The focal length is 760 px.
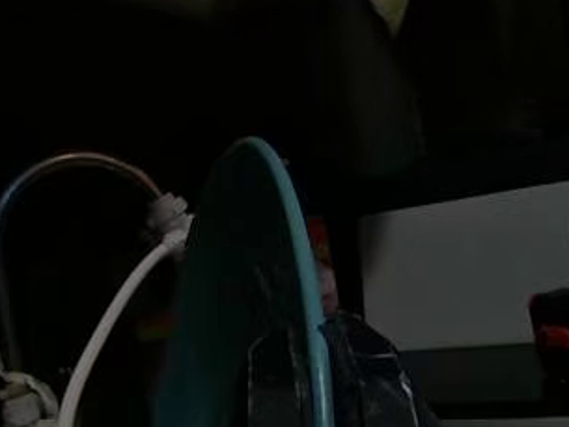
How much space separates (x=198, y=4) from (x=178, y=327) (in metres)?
0.673

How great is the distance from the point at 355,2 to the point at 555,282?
0.357 meters

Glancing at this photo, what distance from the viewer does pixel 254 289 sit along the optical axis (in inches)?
6.51

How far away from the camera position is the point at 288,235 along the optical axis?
0.368 ft

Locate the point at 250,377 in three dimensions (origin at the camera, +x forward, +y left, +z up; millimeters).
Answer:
(89, 4, -19)

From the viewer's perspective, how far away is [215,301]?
19.3 cm

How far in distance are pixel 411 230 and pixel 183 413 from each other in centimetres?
68.6

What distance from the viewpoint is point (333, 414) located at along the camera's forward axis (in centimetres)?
8.2

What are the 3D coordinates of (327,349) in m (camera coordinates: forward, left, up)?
(0.090, -0.005, -0.016)

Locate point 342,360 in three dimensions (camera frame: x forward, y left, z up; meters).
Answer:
(0.088, -0.007, -0.017)

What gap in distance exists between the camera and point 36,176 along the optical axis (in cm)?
58.6

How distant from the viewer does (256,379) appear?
8.8cm

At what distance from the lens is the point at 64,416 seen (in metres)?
0.459

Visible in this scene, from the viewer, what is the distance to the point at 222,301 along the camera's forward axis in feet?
0.616

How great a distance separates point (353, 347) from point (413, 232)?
0.796 metres

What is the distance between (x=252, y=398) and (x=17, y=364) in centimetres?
50.4

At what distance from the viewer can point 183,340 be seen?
21.1 centimetres

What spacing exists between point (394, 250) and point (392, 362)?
31.57 inches
